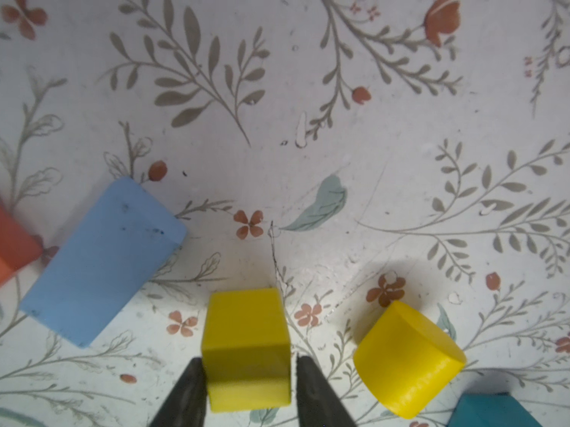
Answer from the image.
Hey, quick question: would the yellow cube @ (246, 342) be too wide for the gripper if the fingers open to 1 centimetre?
(A) Yes
(B) No

A

Across the image, toward the yellow cylinder, which way does the blue cube @ (127, 236) need to go? Left or right?
(A) right
(B) left

A

Across the image, toward the yellow cube @ (246, 342), which way does the yellow cylinder need to go? Left or right?
(A) right
(B) left

B

Vertically in the frame, which direction is the blue cube @ (127, 236) from the yellow cube @ (246, 342): down or up?
(A) down
(B) up

B

Image question: is the blue cube @ (127, 236) up or down from the yellow cylinder?
(A) down
(B) up

B

